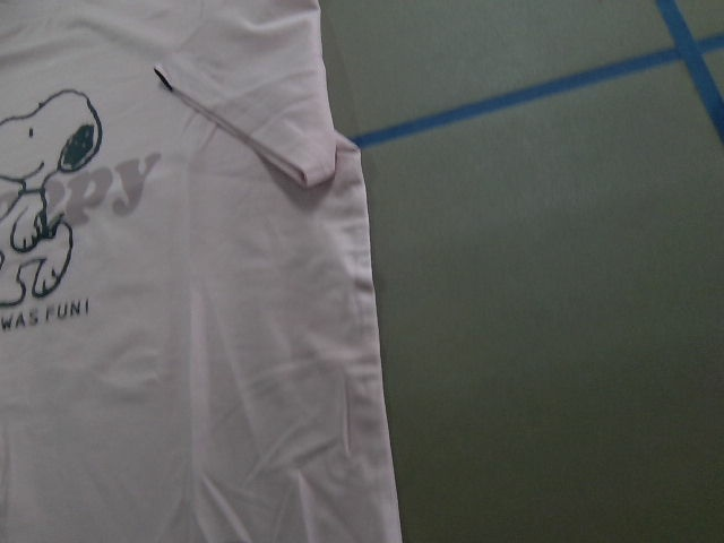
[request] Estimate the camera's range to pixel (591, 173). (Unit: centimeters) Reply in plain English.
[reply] From the lens, pixel (591, 173) is about 28.8 cm away.
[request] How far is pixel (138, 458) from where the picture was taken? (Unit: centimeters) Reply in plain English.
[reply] The distance from the camera to pixel (138, 458) is 29.8 cm.
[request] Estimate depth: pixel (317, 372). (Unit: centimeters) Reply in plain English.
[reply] Pixel (317, 372) appears at a camera distance of 28.8 cm.
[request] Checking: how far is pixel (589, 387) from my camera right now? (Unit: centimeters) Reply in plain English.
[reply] From where the picture was taken, pixel (589, 387) is about 25.5 cm away.
